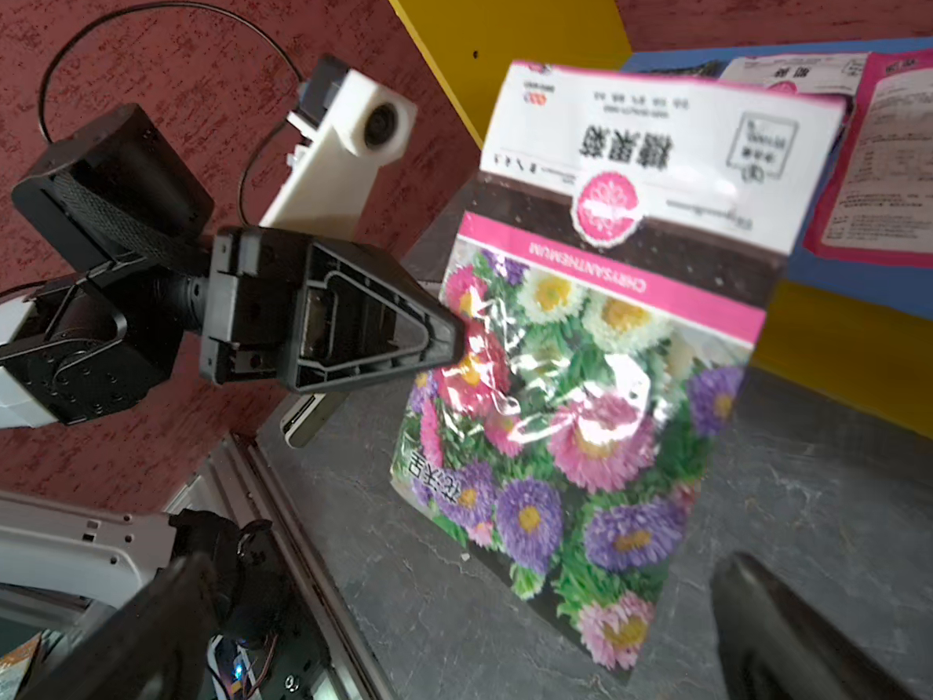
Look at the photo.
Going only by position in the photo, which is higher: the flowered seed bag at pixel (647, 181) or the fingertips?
The flowered seed bag at pixel (647, 181)

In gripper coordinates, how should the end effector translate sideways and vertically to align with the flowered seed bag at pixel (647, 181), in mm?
Right 61 millimetres, up 41 millimetres

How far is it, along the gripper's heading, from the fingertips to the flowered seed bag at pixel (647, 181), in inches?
About 4.1 inches

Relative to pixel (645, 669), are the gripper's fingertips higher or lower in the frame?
Higher

